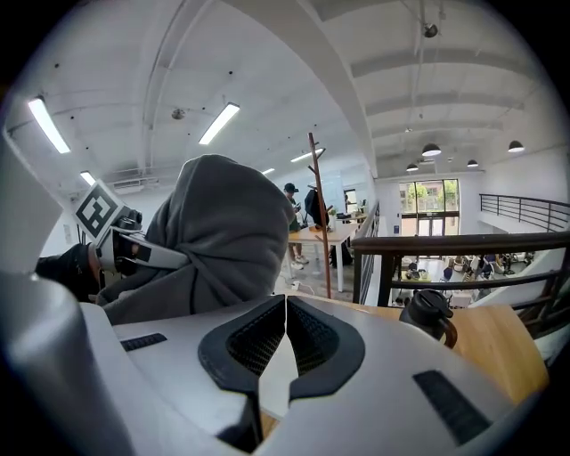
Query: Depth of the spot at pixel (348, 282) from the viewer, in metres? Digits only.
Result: 1.841
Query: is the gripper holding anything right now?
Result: No, there's nothing between its jaws.
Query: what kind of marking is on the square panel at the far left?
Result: black and white blocky pattern
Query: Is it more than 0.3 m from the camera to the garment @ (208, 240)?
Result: No
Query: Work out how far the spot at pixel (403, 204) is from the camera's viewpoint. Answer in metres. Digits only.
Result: 5.344
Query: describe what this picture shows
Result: A fisheye view from a gripper on an upper level of a bright white office, with grey hooded fabric close by, a dark mug on a wooden surface, and a railing overlooking a lower floor.
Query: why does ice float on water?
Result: Ice is less dense than liquid water.
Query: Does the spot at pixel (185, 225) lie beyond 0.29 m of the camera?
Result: No
